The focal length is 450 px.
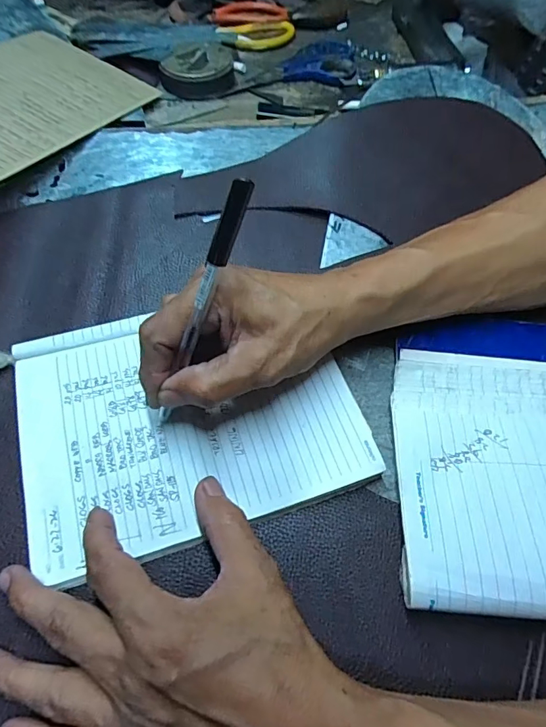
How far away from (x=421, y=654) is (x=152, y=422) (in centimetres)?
19.2

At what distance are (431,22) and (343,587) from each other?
0.648m

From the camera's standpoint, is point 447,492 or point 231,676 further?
point 447,492

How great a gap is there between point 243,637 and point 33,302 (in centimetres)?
25.7

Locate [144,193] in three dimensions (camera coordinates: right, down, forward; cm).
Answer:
(-10.9, -14.4, 38.2)

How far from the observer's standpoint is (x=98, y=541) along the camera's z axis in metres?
0.217

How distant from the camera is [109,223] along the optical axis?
0.362 meters

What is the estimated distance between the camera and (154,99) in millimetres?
459

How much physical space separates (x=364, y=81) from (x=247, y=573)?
19.78 inches

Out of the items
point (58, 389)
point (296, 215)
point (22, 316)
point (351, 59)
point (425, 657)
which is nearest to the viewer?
point (425, 657)

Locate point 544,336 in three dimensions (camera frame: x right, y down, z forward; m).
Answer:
(0.190, -0.019, 0.315)

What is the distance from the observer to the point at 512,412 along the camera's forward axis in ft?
0.929

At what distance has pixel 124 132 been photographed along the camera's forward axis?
0.408 metres

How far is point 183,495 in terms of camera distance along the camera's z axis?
25.6 centimetres

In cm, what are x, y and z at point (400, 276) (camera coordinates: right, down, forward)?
(7.6, -5.1, 26.6)

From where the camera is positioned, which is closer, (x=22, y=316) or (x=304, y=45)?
(x=22, y=316)

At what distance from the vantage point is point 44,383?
0.921 ft

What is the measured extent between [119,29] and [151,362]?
486mm

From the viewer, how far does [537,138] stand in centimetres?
40.8

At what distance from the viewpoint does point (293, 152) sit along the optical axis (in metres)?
0.393

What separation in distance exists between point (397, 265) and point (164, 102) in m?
0.346

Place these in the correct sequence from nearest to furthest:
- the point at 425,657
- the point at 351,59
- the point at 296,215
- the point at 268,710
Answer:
1. the point at 268,710
2. the point at 425,657
3. the point at 296,215
4. the point at 351,59

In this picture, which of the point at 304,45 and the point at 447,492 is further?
the point at 304,45
